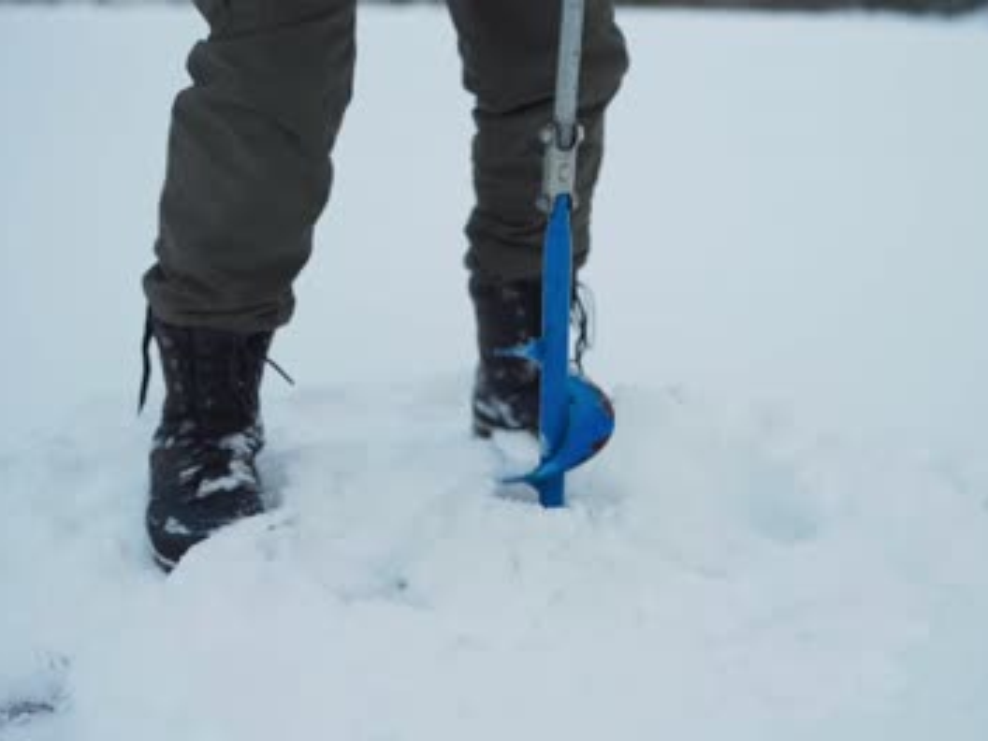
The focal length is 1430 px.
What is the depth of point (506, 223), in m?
1.728
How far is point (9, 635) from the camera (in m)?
1.401
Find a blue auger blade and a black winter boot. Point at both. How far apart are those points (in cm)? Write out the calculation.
Blue auger blade: pixel (557, 385), depth: about 158.0 cm
Black winter boot: pixel (203, 436), depth: about 157.8 cm
Difference in the image plane: about 39.3 cm
Depth difference = 158.0 - 157.8 = 0.2 cm
Straight-line distance = sqrt(difference in the image plane^2 + depth difference^2) = sqrt(39.3^2 + 0.2^2) = 39.3 cm
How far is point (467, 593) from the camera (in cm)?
142.7
